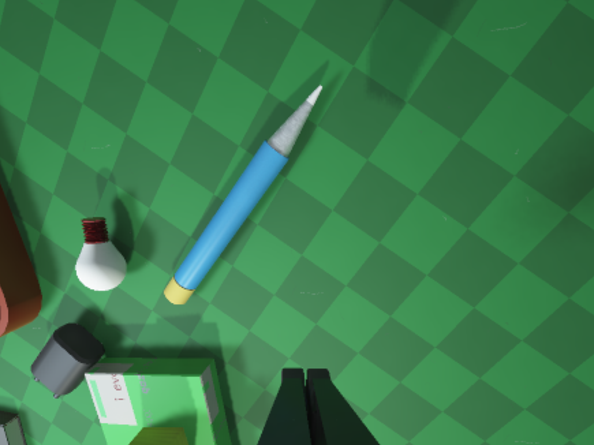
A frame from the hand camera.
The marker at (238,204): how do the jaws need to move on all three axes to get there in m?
Left 0.032 m, up 0.065 m and forward 0.073 m.

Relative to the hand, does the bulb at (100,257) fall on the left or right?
Left.

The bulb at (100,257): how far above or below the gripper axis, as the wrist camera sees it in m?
Up 0.033 m.

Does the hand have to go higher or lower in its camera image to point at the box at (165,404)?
Down.

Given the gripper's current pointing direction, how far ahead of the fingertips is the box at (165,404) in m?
0.086 m.

